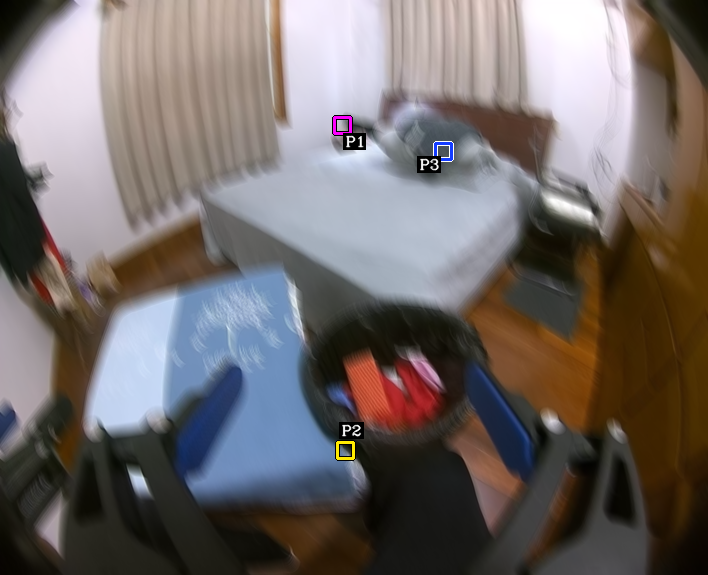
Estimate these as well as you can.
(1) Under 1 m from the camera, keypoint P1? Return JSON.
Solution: {"value": false}
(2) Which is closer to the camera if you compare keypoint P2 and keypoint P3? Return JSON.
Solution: {"value": "keypoint P2"}
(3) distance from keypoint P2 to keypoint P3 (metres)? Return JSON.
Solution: {"value_m": 1.53}
